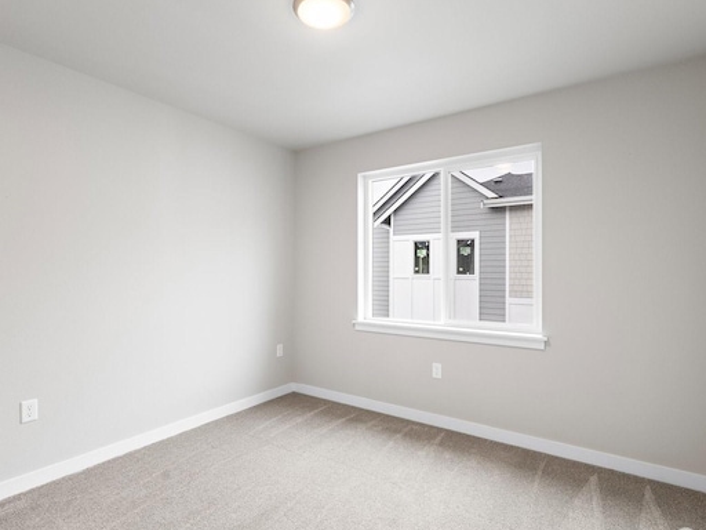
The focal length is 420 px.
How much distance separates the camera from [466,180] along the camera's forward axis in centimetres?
350

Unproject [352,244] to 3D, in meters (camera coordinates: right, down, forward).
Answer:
(-0.01, -0.19, 3.98)

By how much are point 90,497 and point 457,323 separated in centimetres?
270

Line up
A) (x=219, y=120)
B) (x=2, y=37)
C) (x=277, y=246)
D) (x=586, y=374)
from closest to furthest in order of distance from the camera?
(x=2, y=37), (x=586, y=374), (x=219, y=120), (x=277, y=246)

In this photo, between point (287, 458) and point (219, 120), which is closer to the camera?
point (287, 458)

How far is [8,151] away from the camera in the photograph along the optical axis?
2.32 m

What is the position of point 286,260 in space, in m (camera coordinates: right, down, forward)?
(-0.68, -0.05, 4.28)

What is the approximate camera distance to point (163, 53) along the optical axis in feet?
7.96

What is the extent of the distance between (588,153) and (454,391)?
6.36 feet

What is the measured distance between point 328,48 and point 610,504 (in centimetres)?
291

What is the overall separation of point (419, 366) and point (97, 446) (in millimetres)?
2394

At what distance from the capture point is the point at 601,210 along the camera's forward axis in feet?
9.07

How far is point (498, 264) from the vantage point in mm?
3357

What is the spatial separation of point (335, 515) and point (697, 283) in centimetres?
238

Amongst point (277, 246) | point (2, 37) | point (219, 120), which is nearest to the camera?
point (2, 37)

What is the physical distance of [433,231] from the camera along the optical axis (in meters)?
3.75

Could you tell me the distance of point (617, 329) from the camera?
8.86 ft

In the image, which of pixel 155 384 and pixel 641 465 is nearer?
pixel 641 465

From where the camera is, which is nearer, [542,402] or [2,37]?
[2,37]

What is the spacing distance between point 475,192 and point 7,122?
3.12 metres

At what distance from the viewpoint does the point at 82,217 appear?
264 cm

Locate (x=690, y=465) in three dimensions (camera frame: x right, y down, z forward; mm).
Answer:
(1940, 1157, 2488)

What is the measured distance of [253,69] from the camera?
8.64 feet
